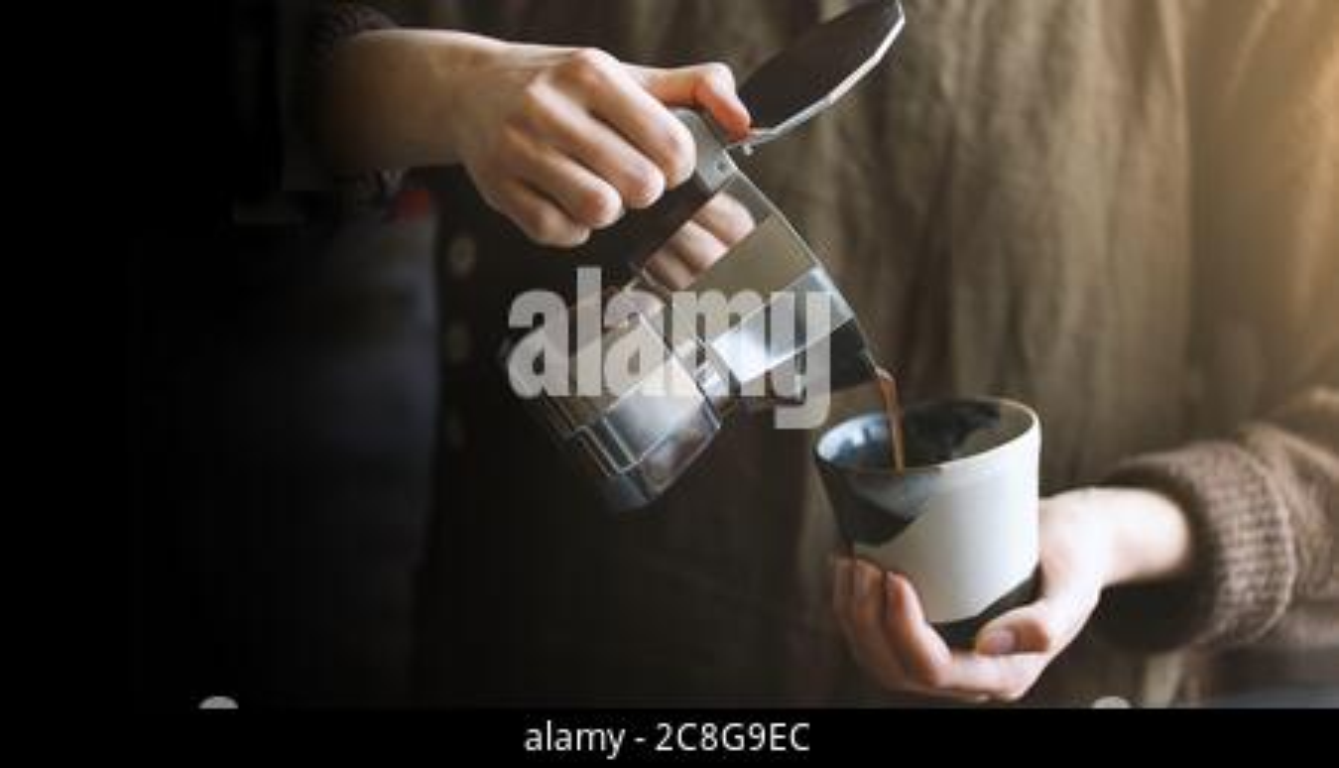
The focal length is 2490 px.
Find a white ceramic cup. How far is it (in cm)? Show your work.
Position in the image: (944, 504)
Edges: (876, 415), (1019, 605)
Size in the image = √((1019 - 876)² + (605 - 415)²) = 238 px
Real size ≈ 9.0 cm
Depth = focal length × real size / size in the image = 2490 × 9.0 / 238 = 94.2 cm
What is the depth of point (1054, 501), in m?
0.973
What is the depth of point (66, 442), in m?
1.010
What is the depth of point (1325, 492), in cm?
98.2
